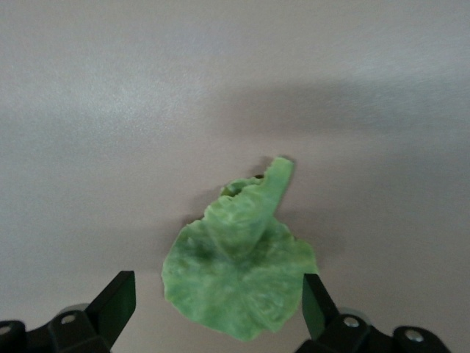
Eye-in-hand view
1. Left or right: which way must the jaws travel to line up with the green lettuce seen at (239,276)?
right
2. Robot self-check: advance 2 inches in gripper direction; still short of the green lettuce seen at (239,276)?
nope
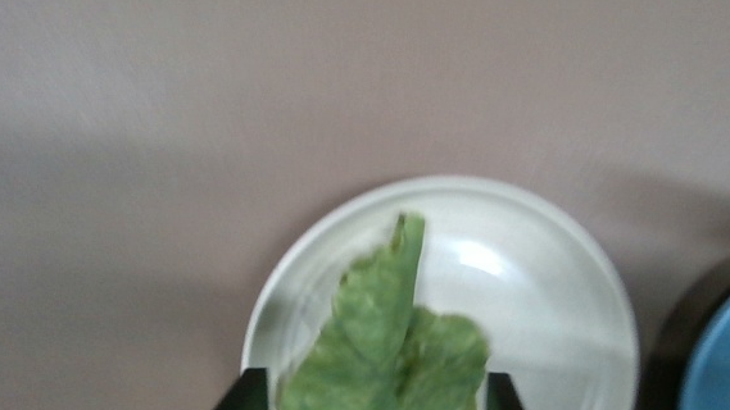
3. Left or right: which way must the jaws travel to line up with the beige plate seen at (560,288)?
right
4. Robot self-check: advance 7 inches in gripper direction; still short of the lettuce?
nope
